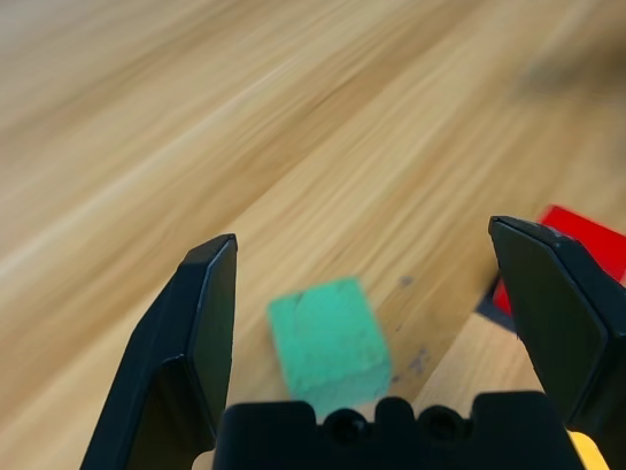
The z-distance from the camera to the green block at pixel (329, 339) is 174 millimeters.
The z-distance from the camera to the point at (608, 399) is 79 millimeters.
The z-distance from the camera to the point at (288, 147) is 305 millimeters.
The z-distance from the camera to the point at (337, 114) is 323 millimeters.
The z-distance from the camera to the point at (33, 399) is 208 millimeters.
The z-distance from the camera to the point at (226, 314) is 107 millimeters.
